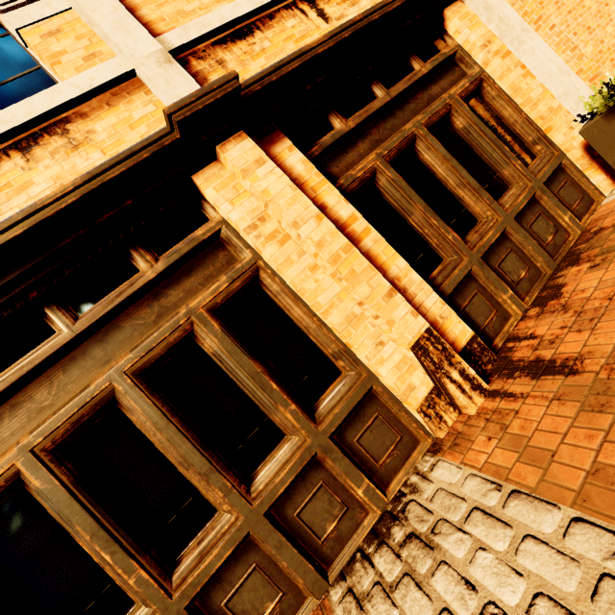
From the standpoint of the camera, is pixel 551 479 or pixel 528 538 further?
pixel 551 479

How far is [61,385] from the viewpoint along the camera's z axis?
227 cm

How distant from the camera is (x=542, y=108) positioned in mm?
3824

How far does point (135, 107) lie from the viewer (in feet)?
8.66

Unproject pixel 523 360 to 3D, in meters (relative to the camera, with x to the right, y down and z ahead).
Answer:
(1.83, 0.45, 2.62)

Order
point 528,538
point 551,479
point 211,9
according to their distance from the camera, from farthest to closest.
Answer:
point 211,9 → point 551,479 → point 528,538

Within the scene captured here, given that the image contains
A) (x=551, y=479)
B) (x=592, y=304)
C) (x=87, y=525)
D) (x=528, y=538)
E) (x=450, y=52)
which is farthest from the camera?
(x=450, y=52)

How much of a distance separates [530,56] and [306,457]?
5335 mm

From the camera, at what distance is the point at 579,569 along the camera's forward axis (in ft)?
4.21

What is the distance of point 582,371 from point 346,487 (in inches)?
75.9

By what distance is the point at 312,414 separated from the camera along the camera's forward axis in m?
2.60

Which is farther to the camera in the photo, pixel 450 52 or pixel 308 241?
pixel 450 52

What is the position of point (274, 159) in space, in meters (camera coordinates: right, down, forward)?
(-0.31, -1.37, 2.83)

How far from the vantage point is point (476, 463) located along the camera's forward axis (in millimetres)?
2141

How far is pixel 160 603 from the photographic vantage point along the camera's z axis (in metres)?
2.07

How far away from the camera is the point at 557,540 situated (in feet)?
4.66

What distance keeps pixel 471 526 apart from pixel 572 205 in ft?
13.2

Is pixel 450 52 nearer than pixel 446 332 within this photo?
No

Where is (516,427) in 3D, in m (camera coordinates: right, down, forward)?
(1.45, 0.83, 2.13)

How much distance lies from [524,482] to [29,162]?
404cm

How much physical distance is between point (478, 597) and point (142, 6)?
502 cm

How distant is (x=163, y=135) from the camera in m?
2.42

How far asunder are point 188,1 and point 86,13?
0.96 m
